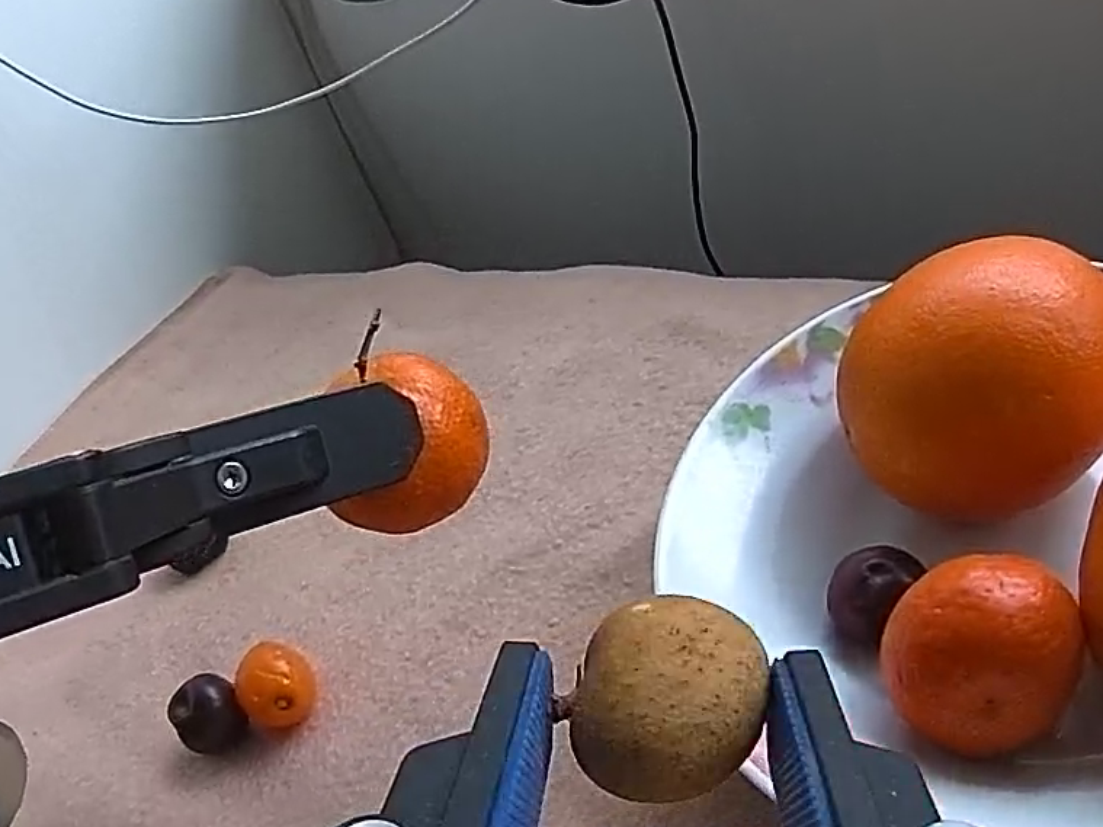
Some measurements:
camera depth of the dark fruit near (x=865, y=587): 193 millimetres
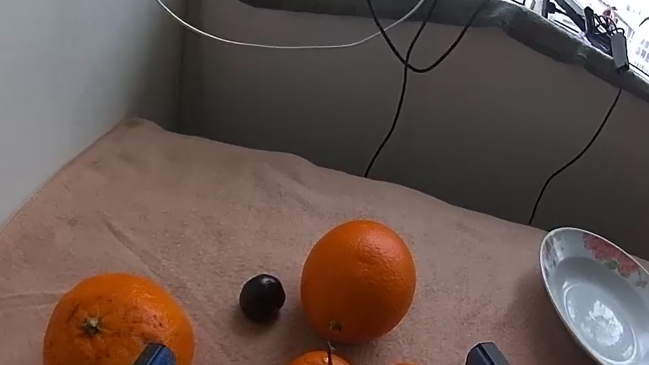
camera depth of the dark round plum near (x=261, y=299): 222 millimetres
